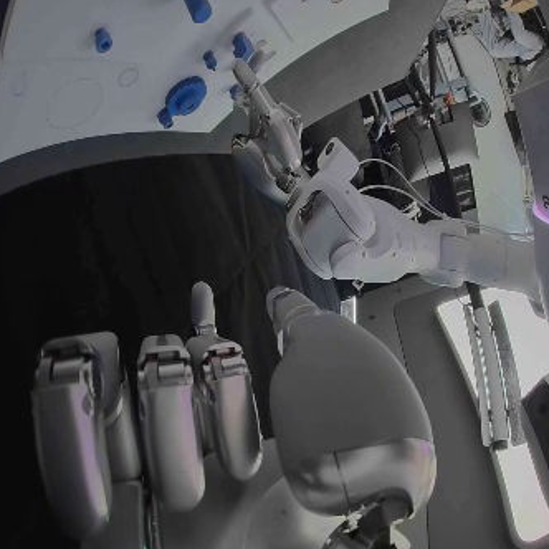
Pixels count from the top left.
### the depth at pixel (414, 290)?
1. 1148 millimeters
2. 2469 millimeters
2. 2469 millimeters

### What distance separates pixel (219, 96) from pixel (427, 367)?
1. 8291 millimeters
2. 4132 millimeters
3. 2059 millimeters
3. 2059 millimeters

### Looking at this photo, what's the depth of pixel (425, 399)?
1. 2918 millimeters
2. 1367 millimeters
2. 1367 millimeters

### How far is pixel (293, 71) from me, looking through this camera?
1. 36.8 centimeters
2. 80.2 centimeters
1. 36.8 centimeters

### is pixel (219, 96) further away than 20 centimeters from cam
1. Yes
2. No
1. Yes

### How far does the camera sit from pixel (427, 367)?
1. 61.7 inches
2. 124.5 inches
1. 61.7 inches

